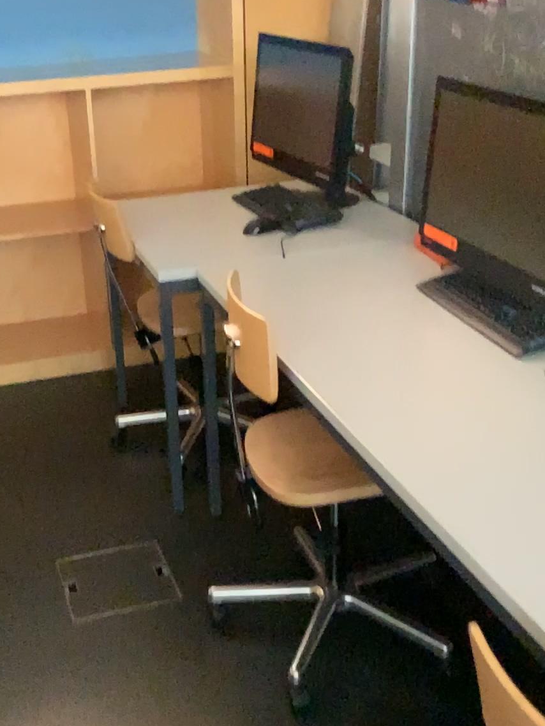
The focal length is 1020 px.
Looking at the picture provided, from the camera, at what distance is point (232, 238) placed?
9.48ft

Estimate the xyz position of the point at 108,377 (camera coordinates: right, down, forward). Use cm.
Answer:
(-60, 5, 371)

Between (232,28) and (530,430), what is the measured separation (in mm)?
2347

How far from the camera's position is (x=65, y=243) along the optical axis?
407 cm

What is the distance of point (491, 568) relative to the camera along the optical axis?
139cm

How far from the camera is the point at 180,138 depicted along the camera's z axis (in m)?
4.01

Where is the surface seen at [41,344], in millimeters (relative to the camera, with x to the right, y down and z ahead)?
(-911, -75, 3963)

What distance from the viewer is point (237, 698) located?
7.20 feet

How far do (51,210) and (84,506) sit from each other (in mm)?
1334

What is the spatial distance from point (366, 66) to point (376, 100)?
12cm

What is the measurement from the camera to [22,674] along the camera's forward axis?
226 cm

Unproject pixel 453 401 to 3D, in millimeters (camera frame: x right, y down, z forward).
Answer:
(326, 70, 1870)

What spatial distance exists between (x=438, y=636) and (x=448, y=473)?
0.88 meters

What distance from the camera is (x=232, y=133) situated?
3.83 m

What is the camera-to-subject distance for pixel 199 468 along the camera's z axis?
2.84m

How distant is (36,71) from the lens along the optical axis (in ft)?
12.5
